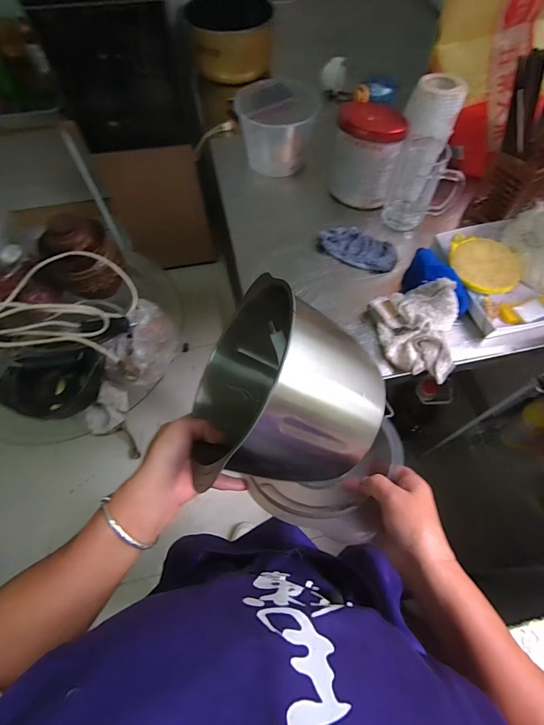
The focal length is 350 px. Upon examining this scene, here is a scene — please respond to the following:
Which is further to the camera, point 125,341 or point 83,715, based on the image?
point 125,341

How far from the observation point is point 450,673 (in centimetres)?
22.6

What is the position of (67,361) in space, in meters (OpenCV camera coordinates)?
(-0.459, -0.002, 0.788)

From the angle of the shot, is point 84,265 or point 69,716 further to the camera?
point 84,265

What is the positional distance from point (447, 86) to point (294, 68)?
637 millimetres

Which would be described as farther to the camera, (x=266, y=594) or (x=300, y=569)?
(x=300, y=569)

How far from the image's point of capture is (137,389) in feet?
2.68

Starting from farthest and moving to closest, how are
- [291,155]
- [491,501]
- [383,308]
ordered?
[491,501], [291,155], [383,308]

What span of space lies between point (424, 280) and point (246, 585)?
0.50 metres

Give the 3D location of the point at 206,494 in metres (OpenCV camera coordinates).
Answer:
(-0.227, 0.461, 1.228)

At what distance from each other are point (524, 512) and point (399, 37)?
1566 millimetres

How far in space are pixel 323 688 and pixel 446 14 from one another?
0.84 meters

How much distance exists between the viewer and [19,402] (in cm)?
77.3

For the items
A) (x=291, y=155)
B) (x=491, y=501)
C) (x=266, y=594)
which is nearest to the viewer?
(x=266, y=594)

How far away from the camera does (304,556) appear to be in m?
0.40

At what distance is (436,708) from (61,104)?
4.641ft

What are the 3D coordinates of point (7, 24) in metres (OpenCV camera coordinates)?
(-0.766, -0.979, 1.017)

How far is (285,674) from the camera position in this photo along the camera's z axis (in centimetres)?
17.0

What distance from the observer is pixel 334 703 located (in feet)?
0.54

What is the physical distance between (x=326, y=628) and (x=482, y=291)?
545mm

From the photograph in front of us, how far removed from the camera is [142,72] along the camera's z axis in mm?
1079

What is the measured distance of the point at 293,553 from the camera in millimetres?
391

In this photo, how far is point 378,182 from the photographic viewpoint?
2.178 ft
